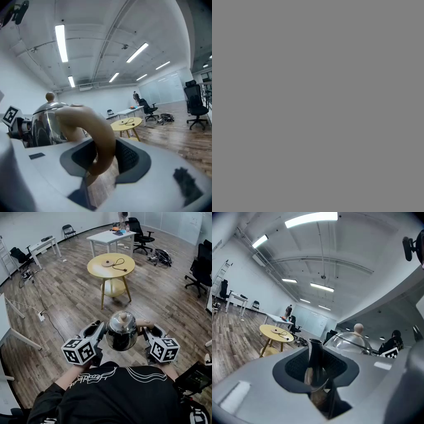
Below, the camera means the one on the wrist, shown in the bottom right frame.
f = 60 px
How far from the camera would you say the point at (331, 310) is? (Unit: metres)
The point at (331, 310) lies at roughly 6.607 m from the camera.
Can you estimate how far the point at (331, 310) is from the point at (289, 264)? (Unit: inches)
The actual distance between the point at (289, 264) and the point at (331, 310) is close to 216.7 in.
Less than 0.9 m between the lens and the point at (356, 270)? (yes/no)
no
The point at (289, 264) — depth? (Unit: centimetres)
From the lens, the point at (289, 264) is about 291.1 cm away.
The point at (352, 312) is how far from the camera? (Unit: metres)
The camera sees the point at (352, 312) at a depth of 3.132 m.
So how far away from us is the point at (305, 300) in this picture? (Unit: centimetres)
Looking through the camera, the point at (305, 300) is about 641.6 cm away.
